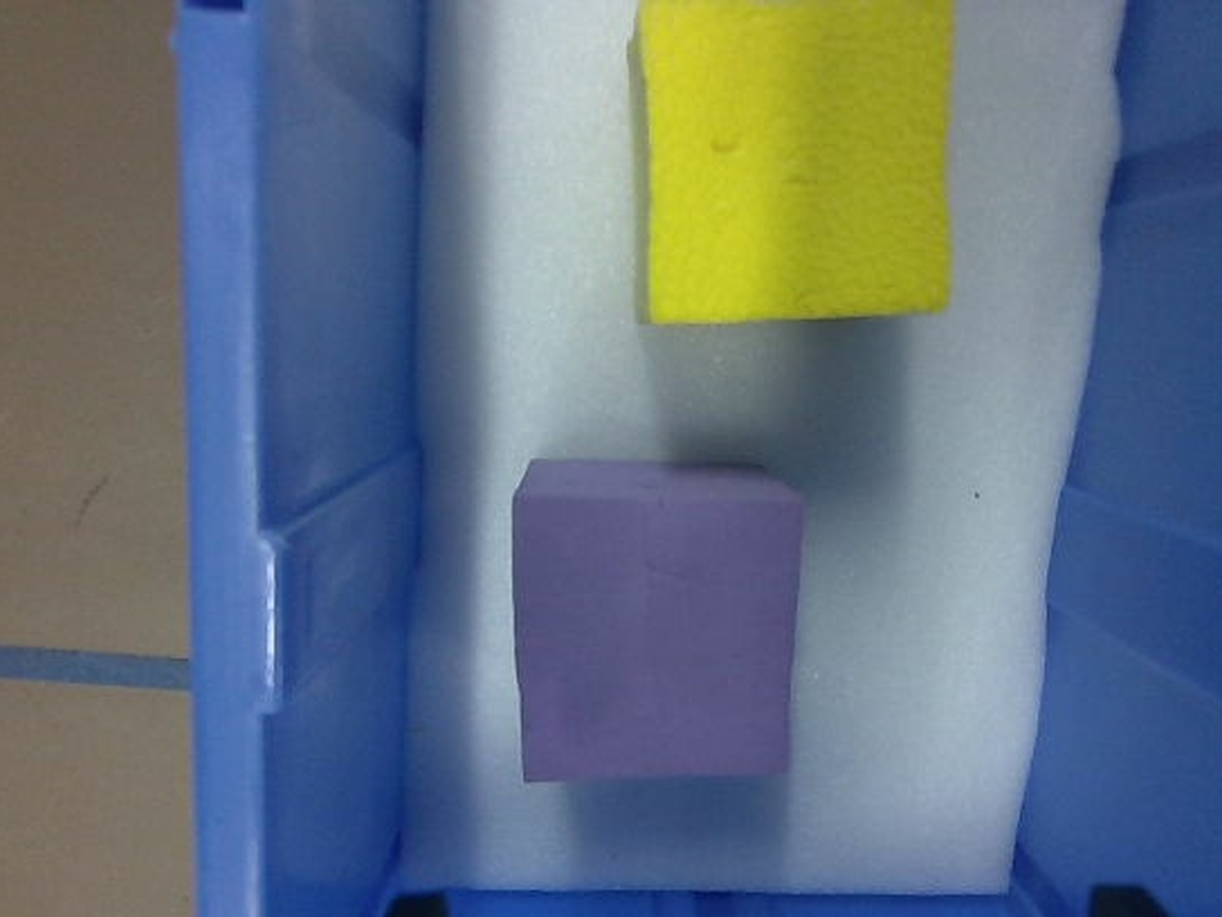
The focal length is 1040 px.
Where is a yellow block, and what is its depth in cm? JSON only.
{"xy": [791, 158], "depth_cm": 19.6}
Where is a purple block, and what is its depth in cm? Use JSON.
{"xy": [657, 652], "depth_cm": 21.4}
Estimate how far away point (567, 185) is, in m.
0.254
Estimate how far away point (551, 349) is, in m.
0.261
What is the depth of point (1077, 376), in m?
0.270
